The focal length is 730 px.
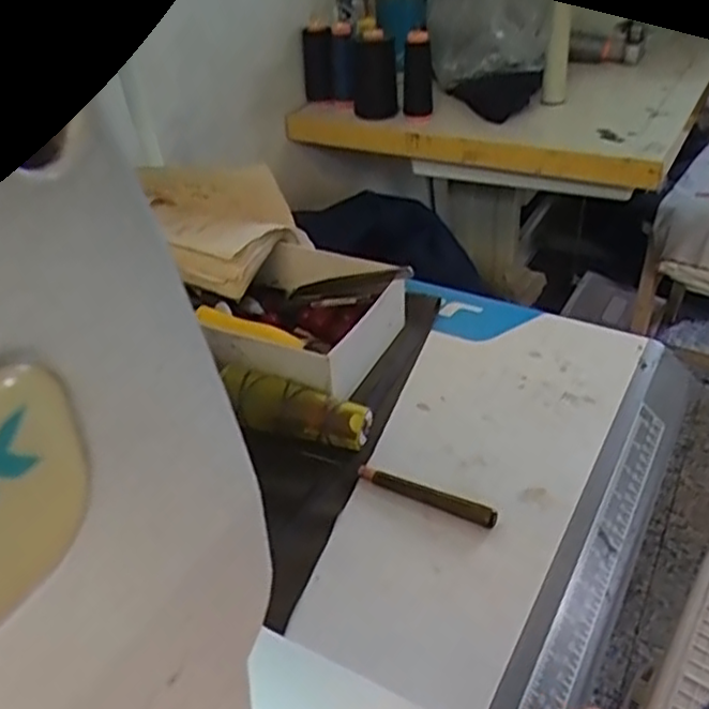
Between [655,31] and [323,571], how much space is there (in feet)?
4.347

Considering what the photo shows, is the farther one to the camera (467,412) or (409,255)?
(409,255)

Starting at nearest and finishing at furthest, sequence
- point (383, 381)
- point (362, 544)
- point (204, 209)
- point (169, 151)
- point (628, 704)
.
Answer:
point (362, 544)
point (383, 381)
point (204, 209)
point (169, 151)
point (628, 704)

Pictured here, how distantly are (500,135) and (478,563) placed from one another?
0.715 metres

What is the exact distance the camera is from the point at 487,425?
0.528 m

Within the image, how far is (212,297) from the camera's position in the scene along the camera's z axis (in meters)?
0.606

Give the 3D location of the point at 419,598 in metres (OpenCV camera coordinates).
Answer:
(0.037, 0.141, 0.424)

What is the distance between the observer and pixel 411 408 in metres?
0.551

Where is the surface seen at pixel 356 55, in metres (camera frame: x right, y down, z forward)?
(0.002, -0.416, 1.018)

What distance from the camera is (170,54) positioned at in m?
0.860

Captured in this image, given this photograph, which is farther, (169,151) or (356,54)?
(356,54)

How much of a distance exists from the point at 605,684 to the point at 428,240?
28.91 inches

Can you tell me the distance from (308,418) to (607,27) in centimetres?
97.9

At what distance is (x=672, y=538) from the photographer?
4.411ft

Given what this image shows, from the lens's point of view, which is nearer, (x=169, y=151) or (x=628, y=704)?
(x=169, y=151)

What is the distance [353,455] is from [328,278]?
0.180 m

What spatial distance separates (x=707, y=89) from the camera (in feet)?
4.818

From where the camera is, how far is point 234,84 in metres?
0.969

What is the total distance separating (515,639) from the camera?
1.294ft

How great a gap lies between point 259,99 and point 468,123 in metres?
0.296

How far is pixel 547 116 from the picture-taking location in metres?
1.000

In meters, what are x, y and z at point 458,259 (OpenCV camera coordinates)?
(0.169, -0.154, 1.187)

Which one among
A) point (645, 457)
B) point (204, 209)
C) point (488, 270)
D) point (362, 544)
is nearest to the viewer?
point (362, 544)
